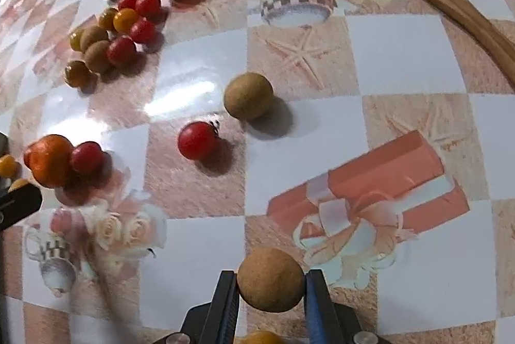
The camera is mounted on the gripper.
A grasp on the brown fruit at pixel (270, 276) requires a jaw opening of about 2.4 centimeters.
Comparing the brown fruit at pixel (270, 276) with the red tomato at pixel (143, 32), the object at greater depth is the red tomato.
